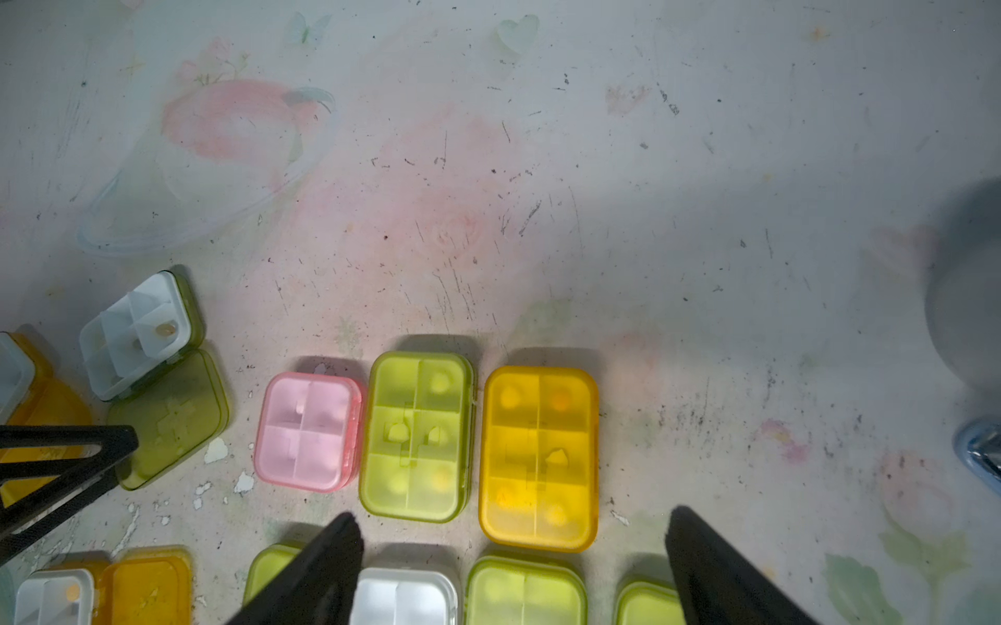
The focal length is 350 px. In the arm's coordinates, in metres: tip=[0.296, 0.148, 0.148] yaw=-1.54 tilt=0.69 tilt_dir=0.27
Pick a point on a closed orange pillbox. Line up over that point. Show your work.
Closed orange pillbox: pixel (539, 458)
Where the gripper would land: (543, 457)
Offset right in the image ≈ -0.002 m
Offset up in the image ≈ 0.000 m
Image right, in the arm's axes = (cos(yaw), sin(yaw)) = (cos(-1.54), sin(-1.54)) = (0.031, -1.000)
Image up, in the arm's axes = (-sin(yaw), cos(yaw)) = (1.000, 0.031)
Move = offset right · image right + offset up · image up = -0.002 · (0.031, -1.000) + 0.000 · (1.000, 0.031) = (0.000, 0.002) m
Goal = tip + move = (0.296, 0.148) + (0.000, 0.002) = (0.296, 0.150) m
Distance to move = √(0.000² + 0.002²) = 0.002 m
Already lined up (within 0.02 m)? 0.002 < 0.02, so yes
